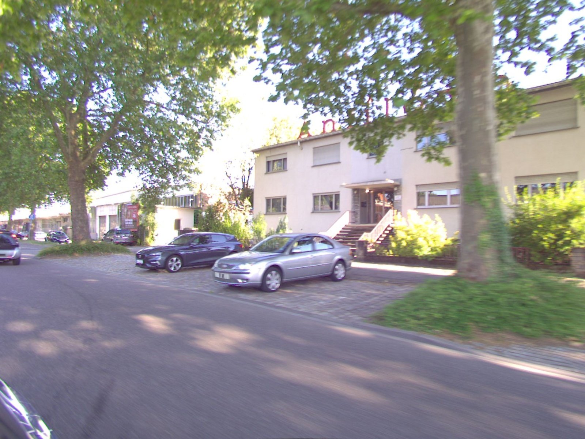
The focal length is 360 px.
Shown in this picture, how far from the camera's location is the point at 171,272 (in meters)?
12.5

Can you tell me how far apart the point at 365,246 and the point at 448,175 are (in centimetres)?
650

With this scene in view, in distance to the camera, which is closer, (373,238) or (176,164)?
(373,238)

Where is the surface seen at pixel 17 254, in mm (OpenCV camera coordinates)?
(-11124, 1396, 15186)

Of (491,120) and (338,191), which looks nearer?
(491,120)

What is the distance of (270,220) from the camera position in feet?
94.3

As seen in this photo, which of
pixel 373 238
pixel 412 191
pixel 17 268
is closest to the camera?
pixel 17 268

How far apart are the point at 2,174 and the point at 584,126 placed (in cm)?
4587

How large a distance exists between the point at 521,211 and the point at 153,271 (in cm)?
1620

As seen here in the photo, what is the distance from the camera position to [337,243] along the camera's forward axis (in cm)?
1107

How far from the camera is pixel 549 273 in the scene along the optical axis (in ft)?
21.4

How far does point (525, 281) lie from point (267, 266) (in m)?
5.42

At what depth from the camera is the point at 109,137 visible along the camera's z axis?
74.5 ft

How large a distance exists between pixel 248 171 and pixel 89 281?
23950 millimetres

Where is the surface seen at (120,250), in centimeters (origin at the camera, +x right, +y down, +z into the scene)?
(-1046, 182, 2263)

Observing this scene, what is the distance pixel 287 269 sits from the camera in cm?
941

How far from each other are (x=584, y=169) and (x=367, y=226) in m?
10.3

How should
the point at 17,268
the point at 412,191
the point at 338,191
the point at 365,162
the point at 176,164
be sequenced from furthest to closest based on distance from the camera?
1. the point at 176,164
2. the point at 338,191
3. the point at 365,162
4. the point at 412,191
5. the point at 17,268

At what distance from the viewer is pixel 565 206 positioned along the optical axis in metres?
11.8

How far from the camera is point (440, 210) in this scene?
19445mm

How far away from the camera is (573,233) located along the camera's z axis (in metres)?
11.3

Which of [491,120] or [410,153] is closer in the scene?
[491,120]

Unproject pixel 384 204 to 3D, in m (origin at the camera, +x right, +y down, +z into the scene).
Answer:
(6.55, -1.02, 25.59)
